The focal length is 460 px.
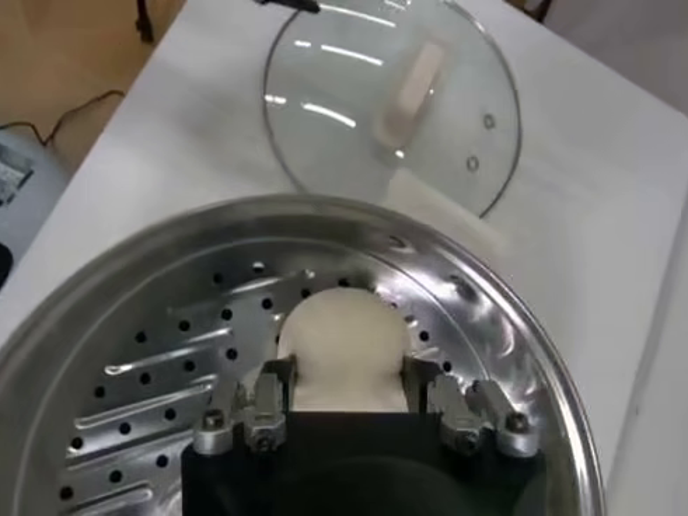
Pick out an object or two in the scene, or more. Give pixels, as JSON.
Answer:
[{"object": "bun", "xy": [346, 351]}]

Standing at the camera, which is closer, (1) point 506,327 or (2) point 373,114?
(1) point 506,327

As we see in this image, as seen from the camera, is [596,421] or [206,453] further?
[596,421]

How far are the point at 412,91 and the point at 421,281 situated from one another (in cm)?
21.6

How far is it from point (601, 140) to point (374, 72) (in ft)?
0.91

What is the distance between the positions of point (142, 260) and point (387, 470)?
14.3 cm

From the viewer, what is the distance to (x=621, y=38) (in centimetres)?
90.8

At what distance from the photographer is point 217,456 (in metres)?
0.14

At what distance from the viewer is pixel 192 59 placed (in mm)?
449

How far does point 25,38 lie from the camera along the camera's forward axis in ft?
3.60

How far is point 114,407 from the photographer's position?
249mm

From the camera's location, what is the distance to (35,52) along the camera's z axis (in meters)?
1.10

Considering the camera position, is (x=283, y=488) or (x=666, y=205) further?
(x=666, y=205)

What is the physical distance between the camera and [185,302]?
0.27m

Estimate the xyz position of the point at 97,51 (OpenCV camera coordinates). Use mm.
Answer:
(-623, -521, 1129)

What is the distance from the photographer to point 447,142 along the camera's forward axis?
0.48 meters

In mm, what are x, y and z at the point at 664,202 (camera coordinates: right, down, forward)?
(375, -65, 548)

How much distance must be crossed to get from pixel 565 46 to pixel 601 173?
6.10 inches
